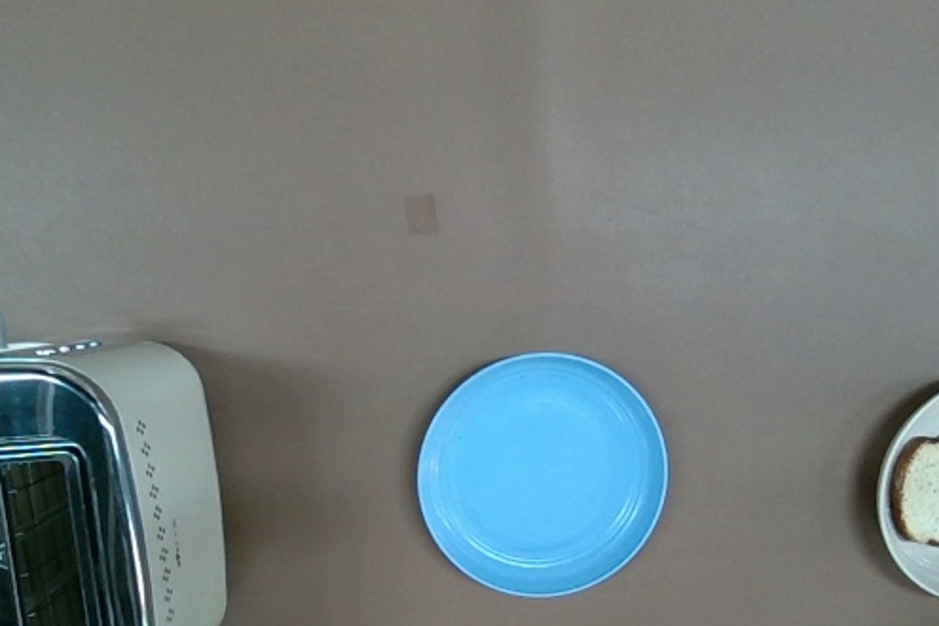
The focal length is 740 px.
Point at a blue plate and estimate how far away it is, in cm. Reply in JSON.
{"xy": [543, 465], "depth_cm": 59.4}
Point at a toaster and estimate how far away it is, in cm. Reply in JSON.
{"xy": [74, 442], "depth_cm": 39.8}
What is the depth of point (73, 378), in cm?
39.7
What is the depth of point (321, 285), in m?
0.571
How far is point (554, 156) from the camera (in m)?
0.565
